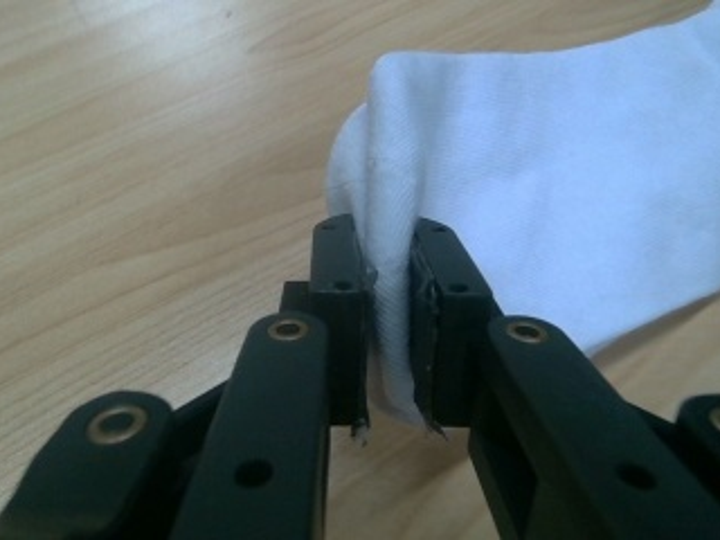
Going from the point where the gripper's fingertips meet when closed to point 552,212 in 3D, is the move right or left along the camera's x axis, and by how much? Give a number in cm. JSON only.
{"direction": "right", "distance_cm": 5.0}

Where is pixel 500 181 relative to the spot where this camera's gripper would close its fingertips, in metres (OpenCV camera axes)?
(0.036, -0.019, 0.025)

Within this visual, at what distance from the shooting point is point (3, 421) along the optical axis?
0.410ft

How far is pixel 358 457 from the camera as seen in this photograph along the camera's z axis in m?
0.126

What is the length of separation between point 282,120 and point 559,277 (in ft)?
0.352

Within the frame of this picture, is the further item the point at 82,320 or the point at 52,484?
the point at 82,320

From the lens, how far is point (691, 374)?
139mm

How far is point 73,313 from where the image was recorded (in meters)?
0.139

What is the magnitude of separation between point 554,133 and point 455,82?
1.46 inches

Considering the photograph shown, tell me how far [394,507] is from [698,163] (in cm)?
13.0

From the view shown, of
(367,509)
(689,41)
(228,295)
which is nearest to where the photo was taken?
(367,509)

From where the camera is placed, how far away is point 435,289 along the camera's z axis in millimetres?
82

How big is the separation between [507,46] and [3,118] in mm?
190

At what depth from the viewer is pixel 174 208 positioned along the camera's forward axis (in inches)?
6.14

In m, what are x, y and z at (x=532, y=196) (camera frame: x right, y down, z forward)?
(0.047, -0.020, 0.134)

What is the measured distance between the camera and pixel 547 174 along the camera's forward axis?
0.138 m

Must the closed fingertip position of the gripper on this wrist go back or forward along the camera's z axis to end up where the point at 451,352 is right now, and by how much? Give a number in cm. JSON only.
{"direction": "back", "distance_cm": 2.9}

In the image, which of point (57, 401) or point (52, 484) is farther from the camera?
point (57, 401)

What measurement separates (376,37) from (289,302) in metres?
0.146

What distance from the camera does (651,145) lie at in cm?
14.7

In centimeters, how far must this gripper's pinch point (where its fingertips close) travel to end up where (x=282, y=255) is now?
4.9

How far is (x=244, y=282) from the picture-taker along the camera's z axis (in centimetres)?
14.6

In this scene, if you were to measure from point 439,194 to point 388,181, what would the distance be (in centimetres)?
2.8

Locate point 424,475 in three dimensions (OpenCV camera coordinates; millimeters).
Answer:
(16, 52, 124)

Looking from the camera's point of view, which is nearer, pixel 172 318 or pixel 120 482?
pixel 120 482

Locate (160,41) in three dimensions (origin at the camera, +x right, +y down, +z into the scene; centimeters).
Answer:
(-7.8, -9.0, 18.9)

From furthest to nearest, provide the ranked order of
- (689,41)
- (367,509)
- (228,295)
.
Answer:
1. (689,41)
2. (228,295)
3. (367,509)
